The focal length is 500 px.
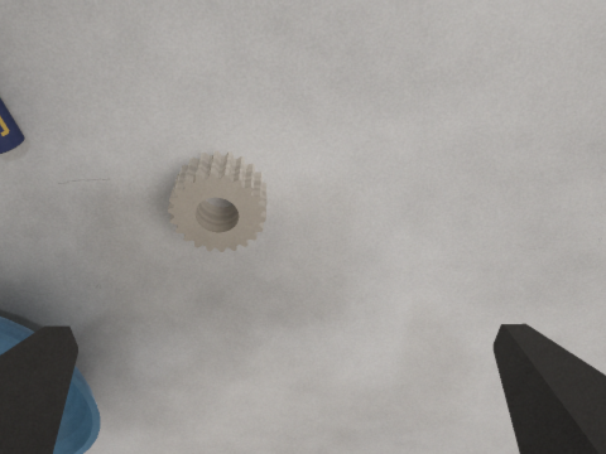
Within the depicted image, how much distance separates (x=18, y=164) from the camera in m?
0.147

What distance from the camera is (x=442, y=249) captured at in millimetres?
173

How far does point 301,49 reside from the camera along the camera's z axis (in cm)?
12.9

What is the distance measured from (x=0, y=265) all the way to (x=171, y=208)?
0.252 ft

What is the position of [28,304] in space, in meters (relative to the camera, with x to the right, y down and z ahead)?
(-0.104, 0.029, 0.184)

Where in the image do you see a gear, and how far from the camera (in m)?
[211,217], 0.154 m

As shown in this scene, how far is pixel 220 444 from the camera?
0.251 metres

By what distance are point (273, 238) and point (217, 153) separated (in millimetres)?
38

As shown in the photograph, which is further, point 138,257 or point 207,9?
point 138,257

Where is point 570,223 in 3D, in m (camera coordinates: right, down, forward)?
(0.089, -0.001, 0.168)

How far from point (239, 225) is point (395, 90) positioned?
0.194 feet

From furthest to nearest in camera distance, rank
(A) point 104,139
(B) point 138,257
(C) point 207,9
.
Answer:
(B) point 138,257
(A) point 104,139
(C) point 207,9

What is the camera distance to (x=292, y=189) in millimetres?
156

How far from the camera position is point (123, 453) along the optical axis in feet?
0.833

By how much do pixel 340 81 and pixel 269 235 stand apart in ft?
0.189

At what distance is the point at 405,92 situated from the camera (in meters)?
0.138

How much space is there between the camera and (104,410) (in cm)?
22.9
